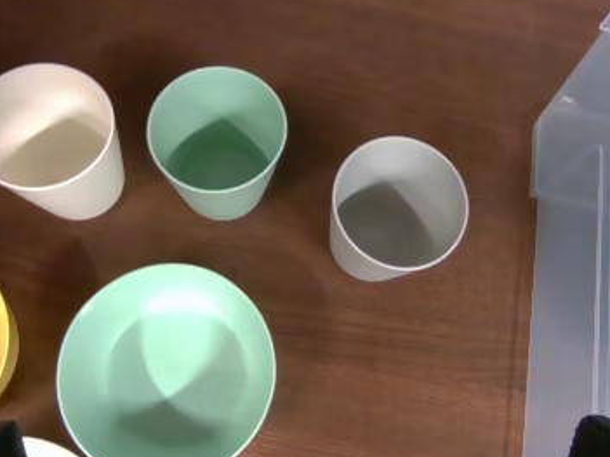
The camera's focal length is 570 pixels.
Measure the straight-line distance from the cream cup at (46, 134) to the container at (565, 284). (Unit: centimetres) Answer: 33.7 centimeters.
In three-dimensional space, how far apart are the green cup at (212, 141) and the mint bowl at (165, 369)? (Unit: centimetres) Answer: 15.4 centimeters.
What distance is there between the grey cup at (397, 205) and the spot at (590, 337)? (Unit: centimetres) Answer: 14.7 centimeters.
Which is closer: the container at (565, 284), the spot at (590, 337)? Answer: The spot at (590, 337).
